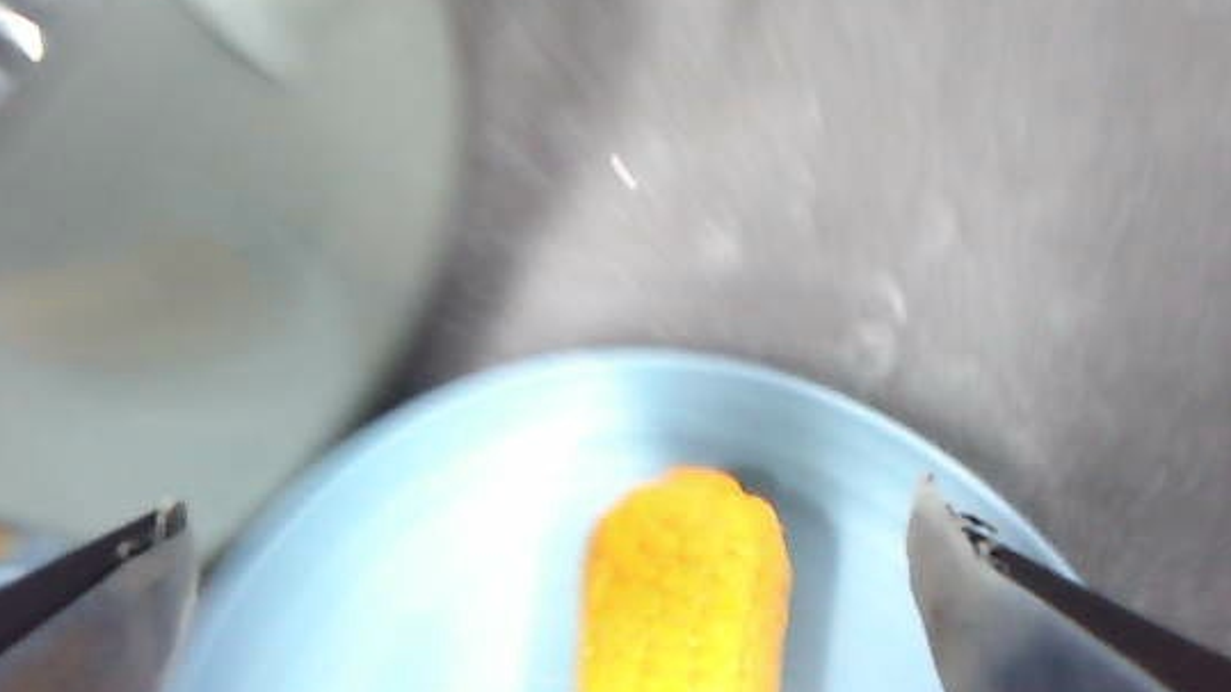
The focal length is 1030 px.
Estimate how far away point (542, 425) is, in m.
0.233
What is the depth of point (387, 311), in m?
0.232
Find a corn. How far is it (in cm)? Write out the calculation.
Position in the image: (686, 599)
Edge pixels: (581, 665), (778, 685)
Span in the image = sqrt((778 - 581)^2 + (685 - 665)^2) = 198 px
Actual span ≈ 3.7 cm
Depth = focal length * actual span / span in the image = 1030 * 3.7 / 198 = 19.2 cm
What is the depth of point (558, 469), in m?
0.234
